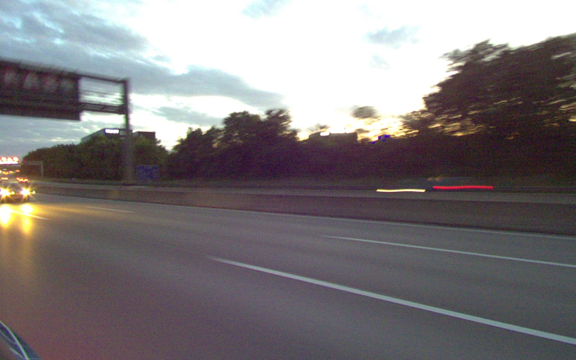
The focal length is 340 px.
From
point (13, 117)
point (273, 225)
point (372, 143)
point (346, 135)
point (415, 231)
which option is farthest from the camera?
point (346, 135)

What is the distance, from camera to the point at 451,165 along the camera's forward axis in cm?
3567

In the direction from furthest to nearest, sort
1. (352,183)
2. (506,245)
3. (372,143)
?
1. (372,143)
2. (352,183)
3. (506,245)

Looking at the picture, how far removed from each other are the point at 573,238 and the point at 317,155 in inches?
1535

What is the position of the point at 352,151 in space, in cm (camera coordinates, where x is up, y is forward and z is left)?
(368, 4526, -856)

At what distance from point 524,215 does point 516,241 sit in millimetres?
2231

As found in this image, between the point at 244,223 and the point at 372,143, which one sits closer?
the point at 244,223

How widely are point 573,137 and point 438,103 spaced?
11.9m

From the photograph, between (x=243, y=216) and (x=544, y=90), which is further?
(x=544, y=90)

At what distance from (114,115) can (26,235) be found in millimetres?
22009

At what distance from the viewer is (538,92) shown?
98.5 ft

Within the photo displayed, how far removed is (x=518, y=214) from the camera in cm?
985

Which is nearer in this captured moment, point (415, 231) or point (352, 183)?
point (415, 231)

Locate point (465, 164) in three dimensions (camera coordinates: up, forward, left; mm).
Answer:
(1551, 35014, -18278)

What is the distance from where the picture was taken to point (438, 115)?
1531 inches

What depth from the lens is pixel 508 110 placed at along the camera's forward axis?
106ft

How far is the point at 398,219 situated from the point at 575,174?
83.2 feet

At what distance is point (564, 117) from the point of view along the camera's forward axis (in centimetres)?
2987

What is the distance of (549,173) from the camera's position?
2948 cm

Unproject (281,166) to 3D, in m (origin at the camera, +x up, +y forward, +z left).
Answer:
(1.82, 48.56, 0.86)

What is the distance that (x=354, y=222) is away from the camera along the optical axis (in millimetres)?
11939

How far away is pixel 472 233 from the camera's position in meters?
9.35

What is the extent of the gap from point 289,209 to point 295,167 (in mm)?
33026
